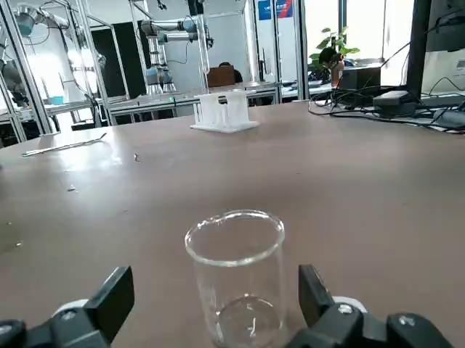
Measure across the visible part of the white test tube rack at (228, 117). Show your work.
True span ≈ 10.4 cm
Edges: (220, 93), (225, 132)
Span in pixels = √((225 − 220)² + (132 − 93)²) = 39 px
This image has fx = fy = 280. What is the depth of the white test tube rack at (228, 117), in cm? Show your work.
Distance = focal length × true span / span in pixels = 280 × 10.4 / 39 = 74.7 cm
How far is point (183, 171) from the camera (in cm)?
46.8
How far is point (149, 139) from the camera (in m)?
0.816
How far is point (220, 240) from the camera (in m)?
0.248
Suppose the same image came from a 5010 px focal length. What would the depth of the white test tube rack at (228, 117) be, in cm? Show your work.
Distance = focal length × true span / span in pixels = 5010 × 10.4 / 39 = 1336.0 cm
